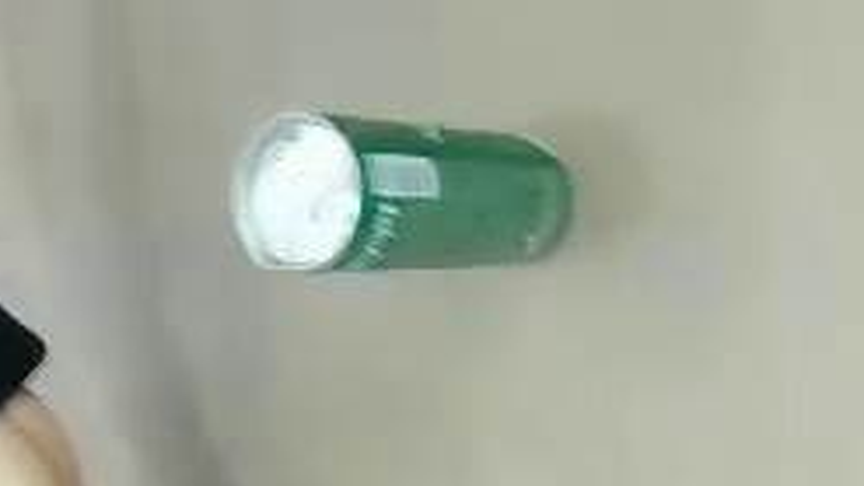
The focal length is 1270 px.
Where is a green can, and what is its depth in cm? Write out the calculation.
Pixel: (327, 190)
Edges: (404, 124), (404, 267)
Size in pixels = 267 − 124 = 143 px
Actual size ≈ 4.8 cm
Depth = focal length × actual size ÷ size in pixels = 1270 × 4.8 ÷ 143 = 42.6 cm
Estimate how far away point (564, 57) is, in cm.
48.2
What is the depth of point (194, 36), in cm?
62.3
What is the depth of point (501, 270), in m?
0.509
